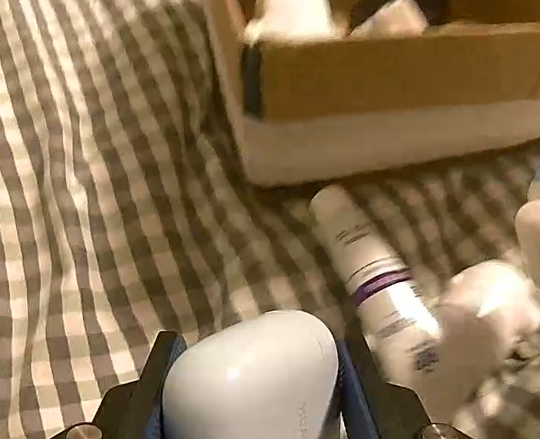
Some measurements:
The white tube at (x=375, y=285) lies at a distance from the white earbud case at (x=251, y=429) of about 12.7 cm.
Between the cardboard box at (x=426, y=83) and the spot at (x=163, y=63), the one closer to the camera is the cardboard box at (x=426, y=83).
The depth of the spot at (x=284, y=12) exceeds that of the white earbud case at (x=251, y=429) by 16.8 cm.
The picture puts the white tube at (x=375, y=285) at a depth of 19.9 cm.
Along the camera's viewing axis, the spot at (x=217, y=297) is 22.0 cm out.
